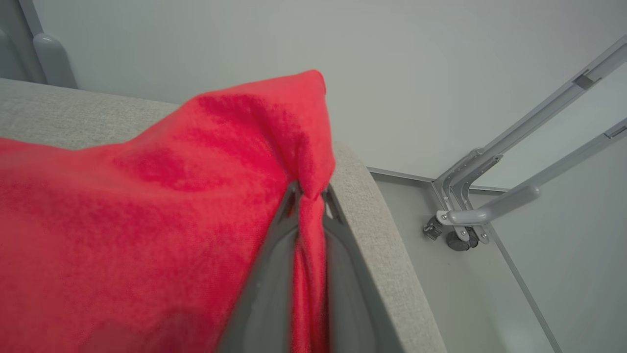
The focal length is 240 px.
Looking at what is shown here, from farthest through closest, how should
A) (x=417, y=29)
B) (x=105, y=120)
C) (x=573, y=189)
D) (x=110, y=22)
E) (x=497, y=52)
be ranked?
1. (x=573, y=189)
2. (x=497, y=52)
3. (x=417, y=29)
4. (x=110, y=22)
5. (x=105, y=120)

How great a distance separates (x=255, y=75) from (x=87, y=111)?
1.040 ft

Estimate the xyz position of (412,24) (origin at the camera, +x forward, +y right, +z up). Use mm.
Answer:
(416, 178, 263)

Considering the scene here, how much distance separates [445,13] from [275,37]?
0.30 m

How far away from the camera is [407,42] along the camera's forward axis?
0.44m

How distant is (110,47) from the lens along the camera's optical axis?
1.209ft

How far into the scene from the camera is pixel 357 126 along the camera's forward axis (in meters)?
0.60

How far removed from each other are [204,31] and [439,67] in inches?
17.84

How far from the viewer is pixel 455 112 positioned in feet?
1.99

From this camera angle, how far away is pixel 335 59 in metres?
0.45

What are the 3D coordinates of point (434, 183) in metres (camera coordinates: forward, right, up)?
(0.786, 0.404, -0.033)

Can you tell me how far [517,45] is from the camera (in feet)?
1.57

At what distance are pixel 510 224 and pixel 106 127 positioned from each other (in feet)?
2.96

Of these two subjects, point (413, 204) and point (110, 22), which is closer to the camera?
point (110, 22)

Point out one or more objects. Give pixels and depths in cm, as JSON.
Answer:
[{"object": "castor", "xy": [456, 244], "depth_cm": 69.0}]

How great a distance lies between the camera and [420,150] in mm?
721

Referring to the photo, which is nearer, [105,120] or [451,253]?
[105,120]

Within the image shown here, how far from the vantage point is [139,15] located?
341 millimetres
